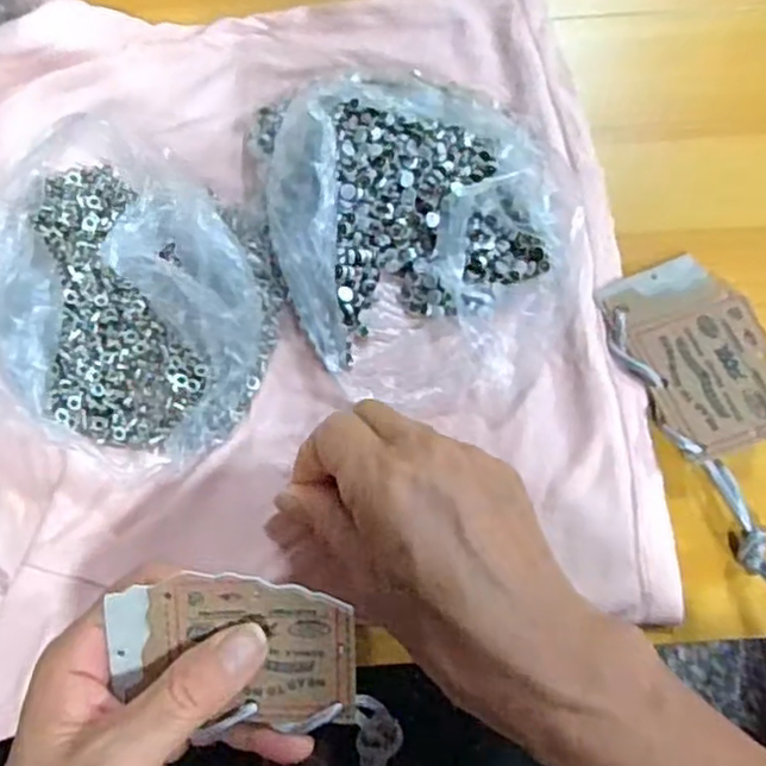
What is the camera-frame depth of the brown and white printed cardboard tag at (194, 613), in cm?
26.3
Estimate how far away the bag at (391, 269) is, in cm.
33.7
